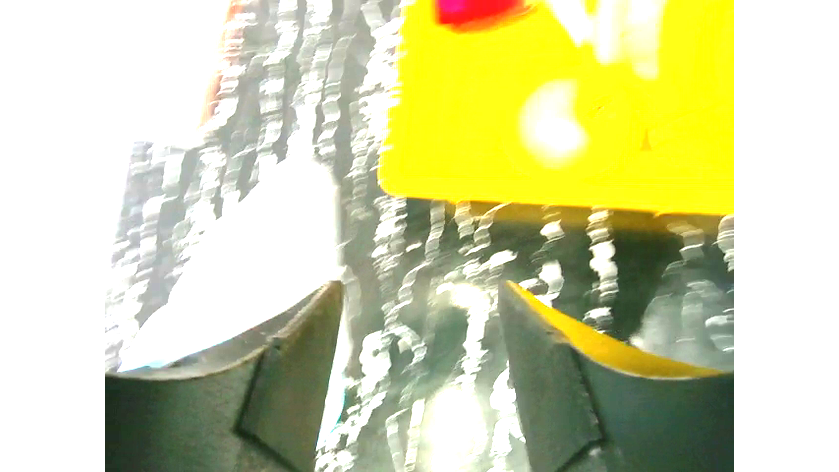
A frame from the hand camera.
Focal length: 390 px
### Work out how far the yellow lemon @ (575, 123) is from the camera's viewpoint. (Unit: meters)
0.232

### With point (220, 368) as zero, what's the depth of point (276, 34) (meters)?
0.404

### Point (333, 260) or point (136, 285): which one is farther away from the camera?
point (136, 285)

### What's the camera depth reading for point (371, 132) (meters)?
0.390

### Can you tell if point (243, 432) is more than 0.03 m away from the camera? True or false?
true

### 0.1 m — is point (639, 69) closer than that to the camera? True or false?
false

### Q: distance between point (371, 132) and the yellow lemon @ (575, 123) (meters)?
0.217

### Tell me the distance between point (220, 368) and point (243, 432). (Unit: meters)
0.012

